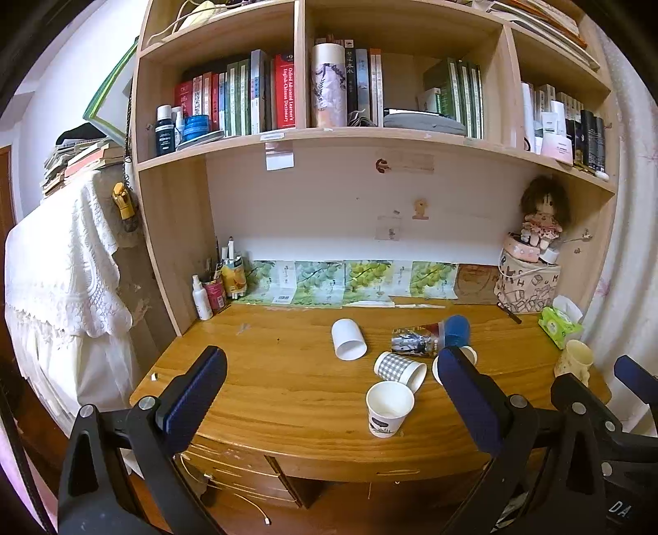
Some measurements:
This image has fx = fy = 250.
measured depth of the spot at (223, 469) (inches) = 18
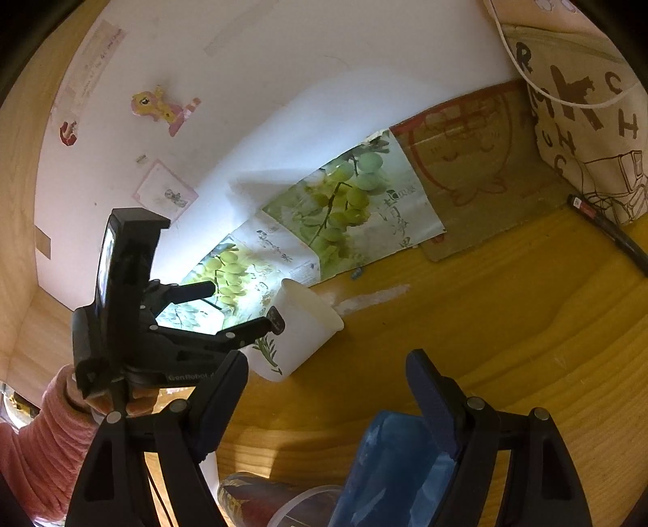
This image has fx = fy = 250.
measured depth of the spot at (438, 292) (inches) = 8
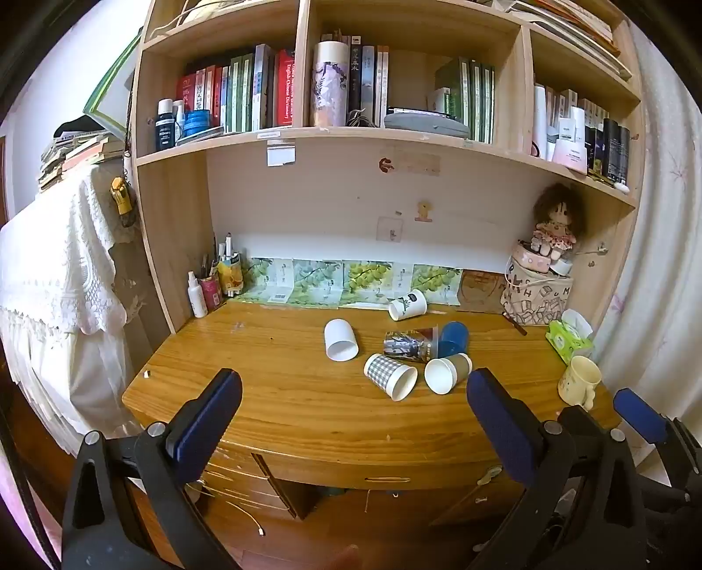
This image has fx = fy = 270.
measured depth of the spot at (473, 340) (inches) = 25
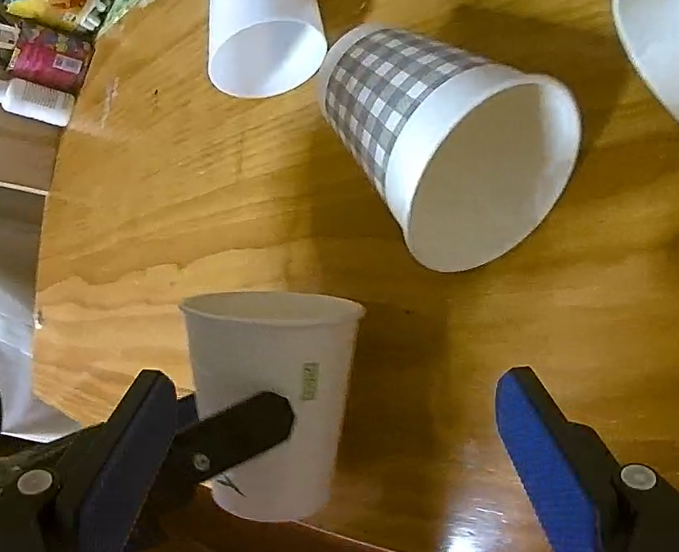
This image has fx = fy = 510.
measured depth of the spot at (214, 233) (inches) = 12
